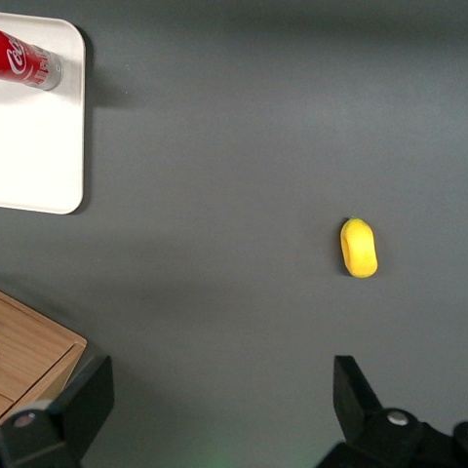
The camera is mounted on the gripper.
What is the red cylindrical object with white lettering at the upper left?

It appears to be a can of Coca-Cola.

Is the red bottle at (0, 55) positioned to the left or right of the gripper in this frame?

left

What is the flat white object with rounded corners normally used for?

It is normally used for holding or carrying items.

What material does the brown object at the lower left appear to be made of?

It appears to be made of wood.

